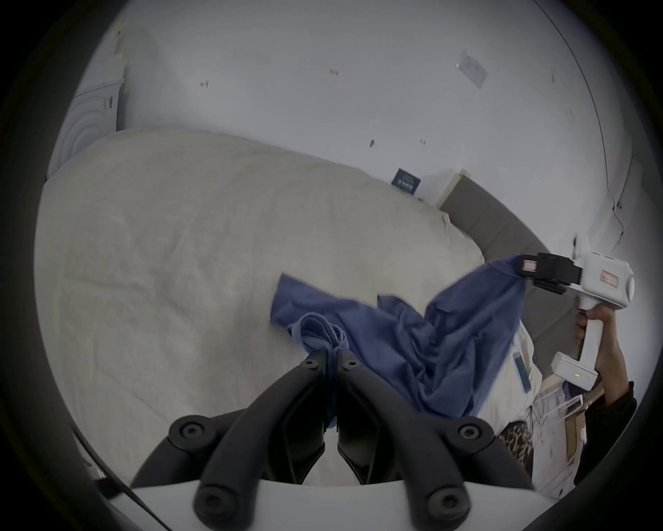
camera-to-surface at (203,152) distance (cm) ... 49.8
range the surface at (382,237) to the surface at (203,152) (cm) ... 65.4
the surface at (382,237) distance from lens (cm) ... 52.2
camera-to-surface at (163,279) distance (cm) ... 21.0
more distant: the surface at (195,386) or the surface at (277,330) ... surface at (277,330)
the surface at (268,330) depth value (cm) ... 24.0
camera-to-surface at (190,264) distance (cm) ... 24.6
